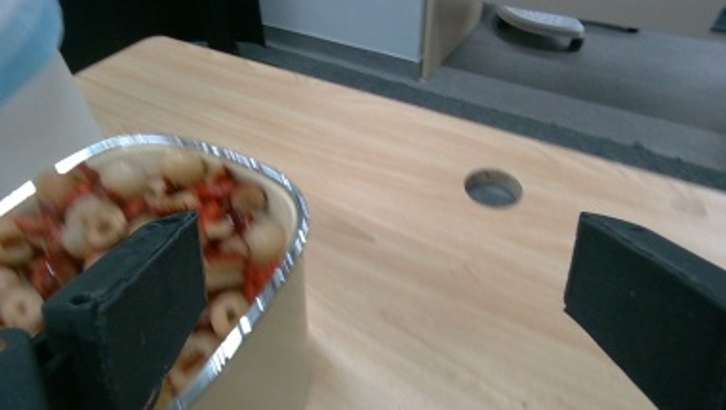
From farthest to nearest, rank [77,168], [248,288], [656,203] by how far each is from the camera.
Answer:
[656,203] → [77,168] → [248,288]

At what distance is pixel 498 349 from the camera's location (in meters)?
0.269

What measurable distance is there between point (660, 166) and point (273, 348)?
1.437 meters

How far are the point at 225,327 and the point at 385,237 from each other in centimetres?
19.0

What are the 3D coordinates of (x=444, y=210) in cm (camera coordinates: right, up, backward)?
(6.9, -0.5, -35.2)

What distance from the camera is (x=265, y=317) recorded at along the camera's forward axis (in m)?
0.156

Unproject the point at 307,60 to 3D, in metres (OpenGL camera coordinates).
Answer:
(-0.239, 0.624, -1.769)

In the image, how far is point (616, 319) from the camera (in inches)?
3.24

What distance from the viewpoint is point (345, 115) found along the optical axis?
45.3 centimetres

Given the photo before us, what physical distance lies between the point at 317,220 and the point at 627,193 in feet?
0.875

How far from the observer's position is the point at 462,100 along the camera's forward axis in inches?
60.19

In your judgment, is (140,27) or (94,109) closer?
(94,109)

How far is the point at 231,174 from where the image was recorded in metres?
0.204

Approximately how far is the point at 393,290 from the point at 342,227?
0.236 ft

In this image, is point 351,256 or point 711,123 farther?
point 711,123

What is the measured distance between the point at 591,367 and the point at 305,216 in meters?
0.209

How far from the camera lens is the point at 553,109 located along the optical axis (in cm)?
146.7

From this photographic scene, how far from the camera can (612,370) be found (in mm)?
259

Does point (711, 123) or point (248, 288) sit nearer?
point (248, 288)

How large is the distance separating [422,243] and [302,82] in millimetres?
279

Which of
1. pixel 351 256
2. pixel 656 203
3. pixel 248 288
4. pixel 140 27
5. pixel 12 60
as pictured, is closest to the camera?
pixel 248 288

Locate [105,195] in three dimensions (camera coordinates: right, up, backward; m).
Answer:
(-0.115, 0.004, -0.181)

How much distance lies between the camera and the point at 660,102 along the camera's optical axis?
1480mm
